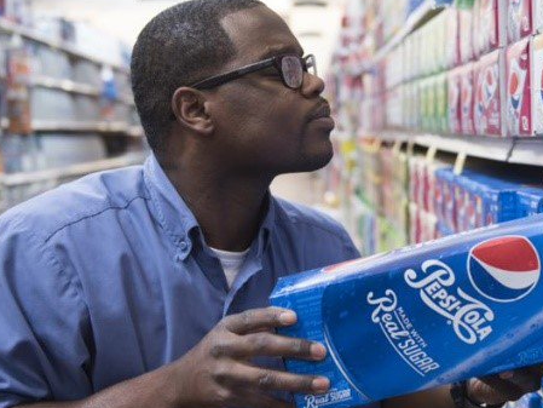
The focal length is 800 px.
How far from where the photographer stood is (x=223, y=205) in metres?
1.66

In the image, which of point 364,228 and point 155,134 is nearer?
point 155,134

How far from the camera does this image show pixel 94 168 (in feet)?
36.4

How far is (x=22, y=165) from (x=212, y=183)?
6646mm

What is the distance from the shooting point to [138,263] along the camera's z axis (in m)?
1.52

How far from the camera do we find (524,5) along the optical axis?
1.70 meters

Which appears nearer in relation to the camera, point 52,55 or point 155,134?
point 155,134

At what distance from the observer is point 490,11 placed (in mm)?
1970

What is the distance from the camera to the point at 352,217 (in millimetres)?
7866

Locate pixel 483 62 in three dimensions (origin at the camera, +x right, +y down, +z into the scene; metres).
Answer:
(0.56, -0.37, 2.08)

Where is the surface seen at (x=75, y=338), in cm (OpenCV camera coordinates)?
(-34, 23, 141)

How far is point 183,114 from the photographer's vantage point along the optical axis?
163 cm

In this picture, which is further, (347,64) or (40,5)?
(40,5)

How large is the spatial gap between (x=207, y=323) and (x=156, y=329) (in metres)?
0.10

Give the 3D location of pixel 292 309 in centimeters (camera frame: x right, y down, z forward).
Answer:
(3, 15, 114)

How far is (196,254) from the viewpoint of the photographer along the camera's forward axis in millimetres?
1583

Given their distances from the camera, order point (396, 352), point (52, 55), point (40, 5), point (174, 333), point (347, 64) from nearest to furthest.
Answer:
point (396, 352) → point (174, 333) → point (347, 64) → point (52, 55) → point (40, 5)

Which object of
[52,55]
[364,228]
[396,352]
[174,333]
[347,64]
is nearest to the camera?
[396,352]

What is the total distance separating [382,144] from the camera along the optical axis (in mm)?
5345

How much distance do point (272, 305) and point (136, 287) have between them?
41 centimetres

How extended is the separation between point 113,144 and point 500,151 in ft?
37.5

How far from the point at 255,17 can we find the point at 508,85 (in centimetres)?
63

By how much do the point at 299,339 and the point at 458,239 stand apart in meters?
0.27
